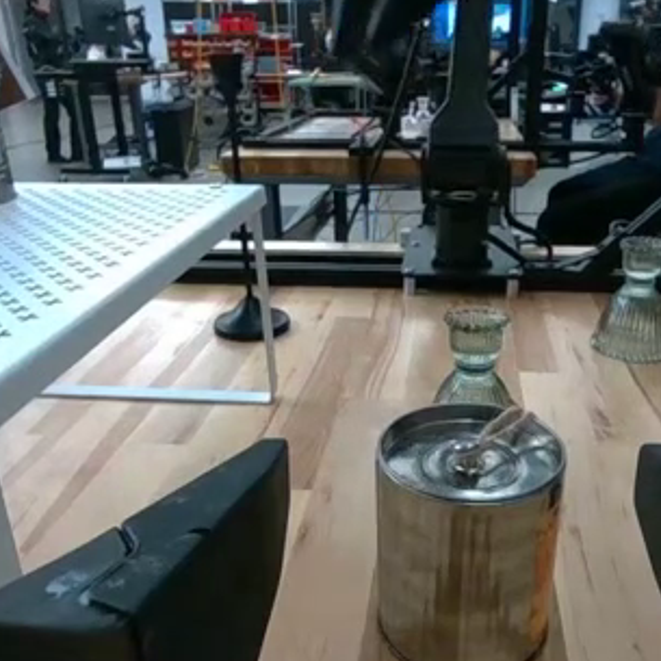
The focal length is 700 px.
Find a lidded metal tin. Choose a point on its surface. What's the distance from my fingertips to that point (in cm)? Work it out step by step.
Where the fingertips would meet: pixel (471, 488), depth ≈ 11.0 cm
Lidded metal tin: pixel (464, 538), depth ≈ 26.1 cm
Forward = object depth − fingertip depth = 26.1 − 11.0 = 15.1 cm
Right of the fingertips ≈ 1.2 cm
Down from the fingertips ≈ 4.5 cm
Straight-line distance = √(forward² + right² + down²) = √(15.1² + 1.2² + 4.5²) = 15.8 cm
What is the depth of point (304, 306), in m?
0.651
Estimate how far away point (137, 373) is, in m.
0.525
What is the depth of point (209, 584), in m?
0.073
